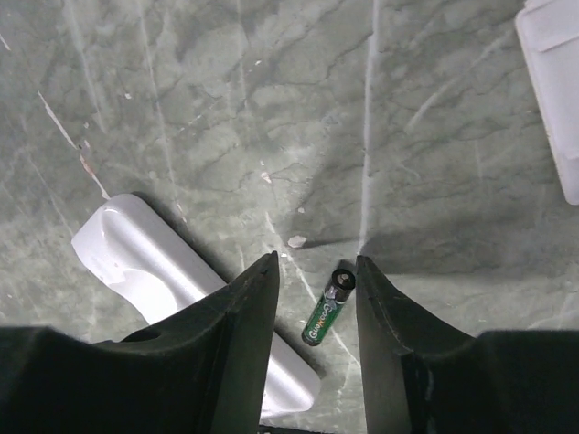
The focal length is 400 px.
**How far should you strafe to line up with the battery at pixel <341, 285>? Tell me briefly.**
10 mm to the right or so.

